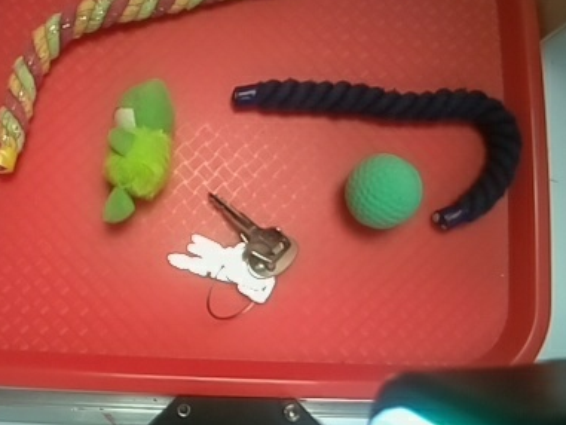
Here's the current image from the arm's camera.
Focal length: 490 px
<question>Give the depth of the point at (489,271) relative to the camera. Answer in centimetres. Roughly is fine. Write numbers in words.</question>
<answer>thirty-one centimetres</answer>
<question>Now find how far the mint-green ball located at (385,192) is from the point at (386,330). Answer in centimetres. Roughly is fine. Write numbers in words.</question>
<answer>eight centimetres</answer>
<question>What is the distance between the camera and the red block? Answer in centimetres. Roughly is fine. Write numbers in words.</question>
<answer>no red block in this image</answer>
